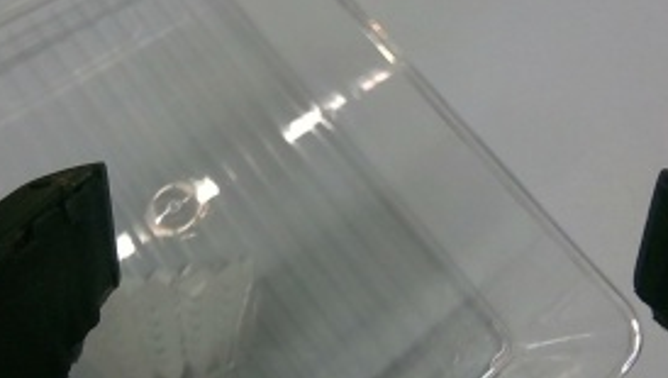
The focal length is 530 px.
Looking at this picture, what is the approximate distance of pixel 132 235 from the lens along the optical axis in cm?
20.4

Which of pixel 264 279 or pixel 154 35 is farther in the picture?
pixel 154 35

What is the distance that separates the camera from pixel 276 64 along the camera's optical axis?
23.4 centimetres

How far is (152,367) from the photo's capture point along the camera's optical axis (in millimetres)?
190

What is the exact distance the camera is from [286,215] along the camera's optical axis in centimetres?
21.2

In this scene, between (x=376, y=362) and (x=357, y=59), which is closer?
(x=376, y=362)

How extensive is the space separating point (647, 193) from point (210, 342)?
0.195 m

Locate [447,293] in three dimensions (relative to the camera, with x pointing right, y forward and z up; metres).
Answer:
(0.044, 0.210, -0.041)

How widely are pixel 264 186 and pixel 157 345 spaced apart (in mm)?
72

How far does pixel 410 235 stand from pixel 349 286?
0.033 metres

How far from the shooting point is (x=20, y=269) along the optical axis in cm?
6.6

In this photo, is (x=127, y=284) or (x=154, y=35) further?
(x=154, y=35)

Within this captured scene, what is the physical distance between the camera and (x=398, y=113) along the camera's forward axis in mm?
232

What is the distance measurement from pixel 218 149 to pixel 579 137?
0.160 m

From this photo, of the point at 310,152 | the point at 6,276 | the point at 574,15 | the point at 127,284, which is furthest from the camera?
the point at 574,15

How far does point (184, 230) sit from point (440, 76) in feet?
0.431

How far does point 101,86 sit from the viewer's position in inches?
8.76

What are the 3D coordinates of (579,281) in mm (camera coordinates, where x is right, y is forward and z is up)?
(100, 218, -38)

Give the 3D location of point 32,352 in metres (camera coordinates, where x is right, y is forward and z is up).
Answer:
(-0.039, 0.068, -0.021)

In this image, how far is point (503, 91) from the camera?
242 millimetres

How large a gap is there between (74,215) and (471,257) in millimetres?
169

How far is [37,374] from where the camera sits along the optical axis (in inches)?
2.70

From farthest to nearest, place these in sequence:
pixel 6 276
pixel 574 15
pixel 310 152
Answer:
1. pixel 574 15
2. pixel 310 152
3. pixel 6 276
